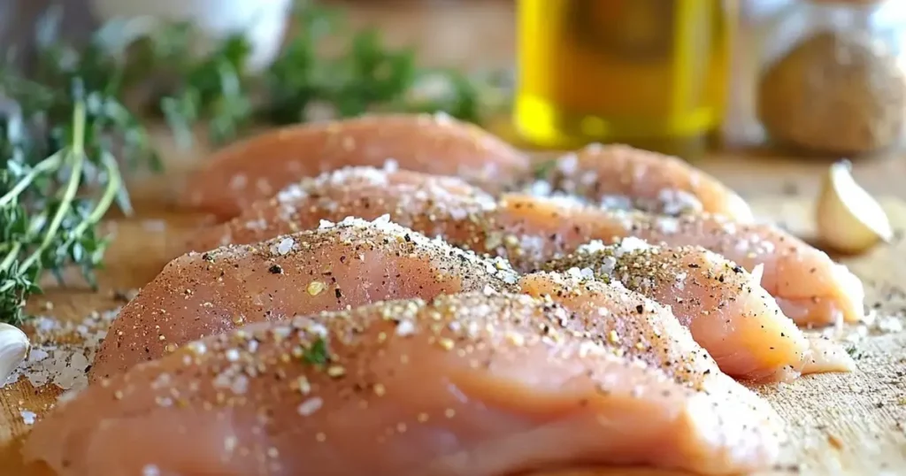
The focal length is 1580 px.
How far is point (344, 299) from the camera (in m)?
0.399
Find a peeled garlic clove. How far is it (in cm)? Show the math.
Pixel: (849, 213)
Endpoints: (828, 171), (867, 249)
Size in pixels = sqrt((867 - 828)^2 + (249 - 171)^2) = 87 px
Real size ≈ 2.7 cm
Depth = focal length * real size / size in pixels = 1580 * 2.7 / 87 = 49.0 cm
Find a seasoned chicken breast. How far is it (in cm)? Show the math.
Pixel: (416, 395)
Endpoints: (35, 428), (748, 390)
Size in pixels = sqrt((748 - 35)^2 + (428 - 390)^2) = 714 px
Real size ≈ 16.4 cm
Depth = focal length * real size / size in pixels = 1580 * 16.4 / 714 = 36.3 cm
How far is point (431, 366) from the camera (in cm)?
36.2
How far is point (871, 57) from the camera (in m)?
0.560
